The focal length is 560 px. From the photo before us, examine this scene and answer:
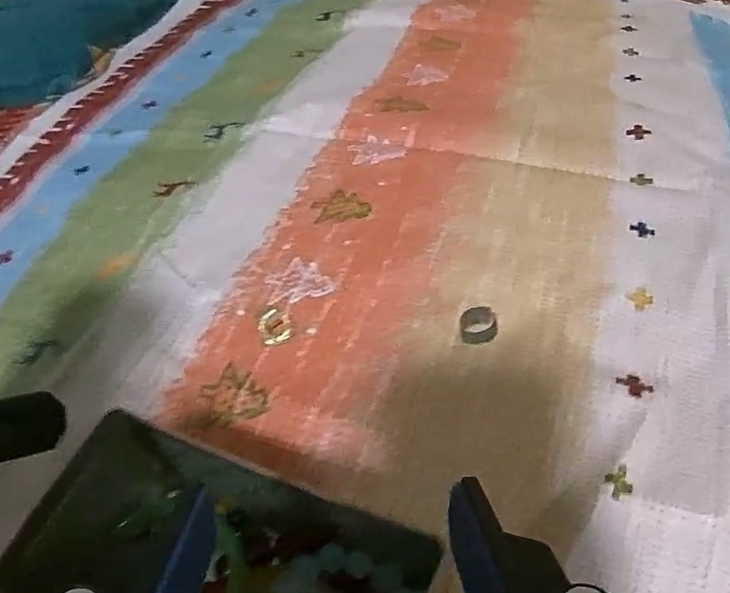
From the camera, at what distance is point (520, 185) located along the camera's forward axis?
14.21 inches

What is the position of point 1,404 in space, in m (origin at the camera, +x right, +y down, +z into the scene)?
(-0.106, 0.029, 0.136)

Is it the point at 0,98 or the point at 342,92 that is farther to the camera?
the point at 0,98

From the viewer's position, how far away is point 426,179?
377mm

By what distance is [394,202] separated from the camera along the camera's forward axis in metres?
0.36

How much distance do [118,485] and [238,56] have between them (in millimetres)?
510

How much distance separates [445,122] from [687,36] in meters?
0.35

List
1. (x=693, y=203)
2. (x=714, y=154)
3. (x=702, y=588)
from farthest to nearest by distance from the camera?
(x=714, y=154) > (x=693, y=203) > (x=702, y=588)

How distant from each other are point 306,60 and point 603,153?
31.1 cm

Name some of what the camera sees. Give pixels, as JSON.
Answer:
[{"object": "wider band", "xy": [477, 324]}]

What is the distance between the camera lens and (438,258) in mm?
325

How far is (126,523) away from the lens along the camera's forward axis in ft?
0.66

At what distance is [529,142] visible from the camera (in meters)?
0.39

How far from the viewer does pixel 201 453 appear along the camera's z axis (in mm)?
186

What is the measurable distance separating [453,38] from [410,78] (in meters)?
0.10

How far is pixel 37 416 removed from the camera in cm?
14.4

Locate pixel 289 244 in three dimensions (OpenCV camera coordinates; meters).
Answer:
(-0.047, -0.033, 0.348)

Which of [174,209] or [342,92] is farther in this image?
[342,92]
